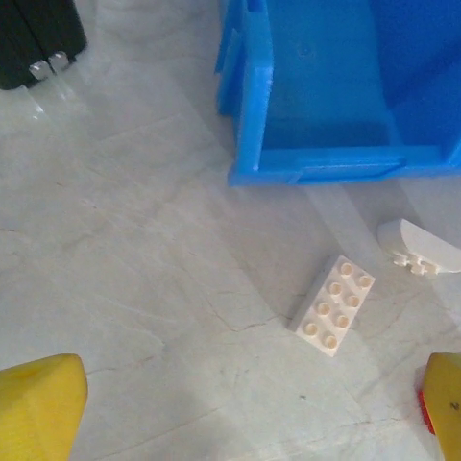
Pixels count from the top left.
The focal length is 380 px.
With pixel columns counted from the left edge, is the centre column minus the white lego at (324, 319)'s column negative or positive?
Negative
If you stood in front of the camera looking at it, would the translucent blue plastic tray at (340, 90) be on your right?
No
